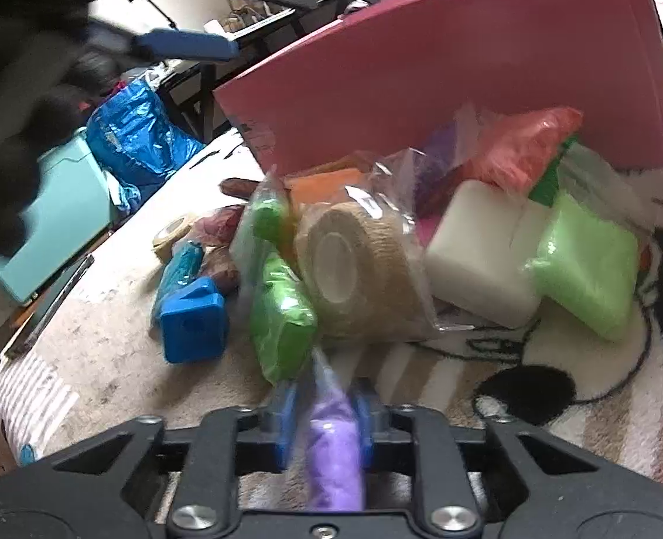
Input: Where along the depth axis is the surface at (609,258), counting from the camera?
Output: 0.126 m.
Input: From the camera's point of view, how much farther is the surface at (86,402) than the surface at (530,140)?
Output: 0.108 m, approximately.
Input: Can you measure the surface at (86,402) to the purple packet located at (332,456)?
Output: About 0.225 m, straight-line.
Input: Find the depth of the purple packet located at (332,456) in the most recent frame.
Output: 0.100 m or so.
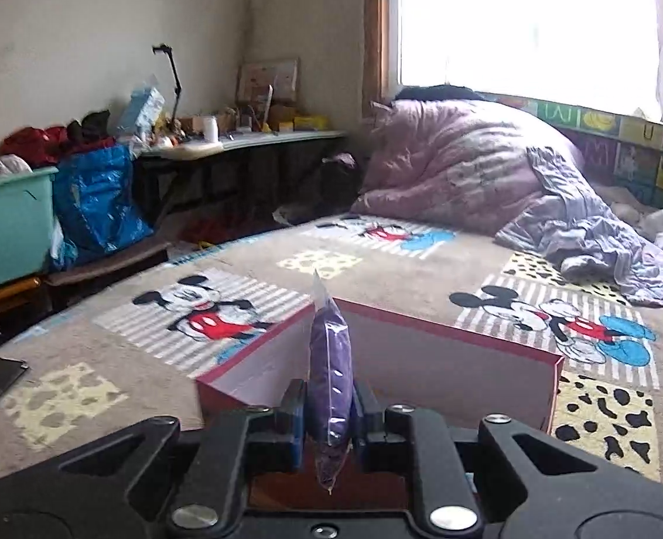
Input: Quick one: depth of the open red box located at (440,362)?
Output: About 0.449 m from the camera.
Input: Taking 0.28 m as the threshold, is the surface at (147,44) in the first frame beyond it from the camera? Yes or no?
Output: No
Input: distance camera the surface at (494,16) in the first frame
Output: Close to 0.163 m.
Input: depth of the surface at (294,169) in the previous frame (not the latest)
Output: It's about 0.297 m away.
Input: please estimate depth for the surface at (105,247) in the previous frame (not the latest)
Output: Its depth is about 0.537 m.
